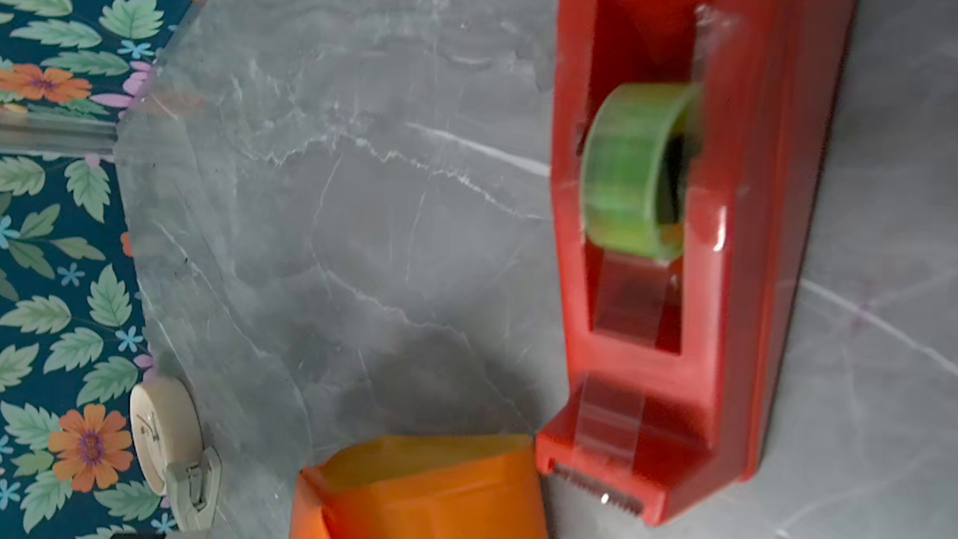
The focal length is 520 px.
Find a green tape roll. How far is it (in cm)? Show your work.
Pixel: (644, 132)
Edges: (582, 160), (686, 174)
Size in the image = sqrt((686 - 582)^2 + (174 - 160)^2) = 105 px
Real size ≈ 2.5 cm
Distance = focal length * real size / size in the image = 520 * 2.5 / 105 = 12.4 cm
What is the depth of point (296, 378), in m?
0.42
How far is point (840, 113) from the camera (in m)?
0.16
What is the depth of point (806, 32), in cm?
12.2
